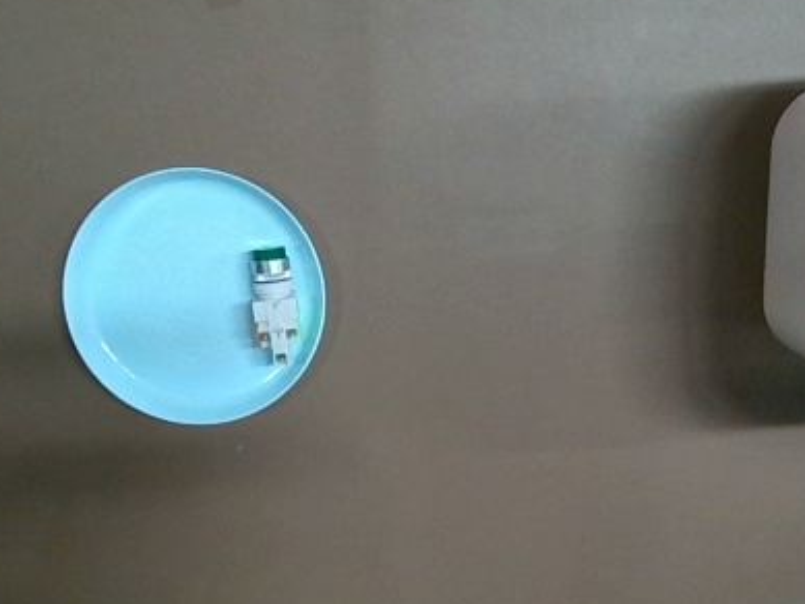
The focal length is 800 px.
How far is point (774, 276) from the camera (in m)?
0.56
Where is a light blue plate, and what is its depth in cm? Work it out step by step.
Pixel: (156, 276)
Opposite edges: (65, 295), (325, 295)
Size in pixels = 325 - 65 = 260 px
Actual size ≈ 18.6 cm
Distance from the camera = focal length * actual size / size in pixels = 800 * 18.6 / 260 = 57.2 cm
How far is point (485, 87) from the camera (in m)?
0.56
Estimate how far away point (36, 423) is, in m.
0.60
